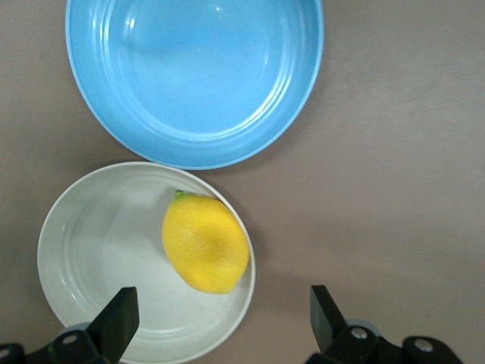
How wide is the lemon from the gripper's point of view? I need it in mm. 70 mm.
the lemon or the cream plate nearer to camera The lemon.
